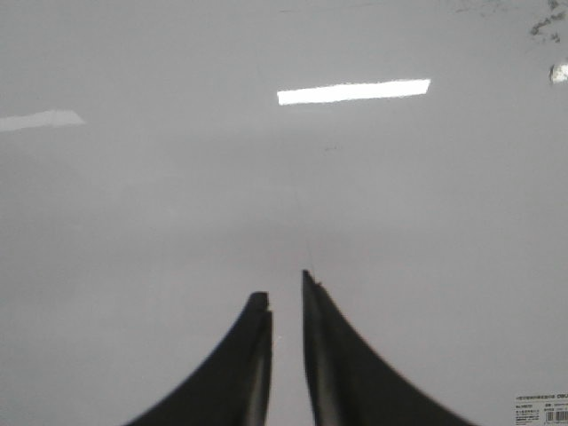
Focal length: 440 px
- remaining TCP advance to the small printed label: 17.5 centimetres.
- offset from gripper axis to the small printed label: Right by 20.8 centimetres; down by 20.6 centimetres.
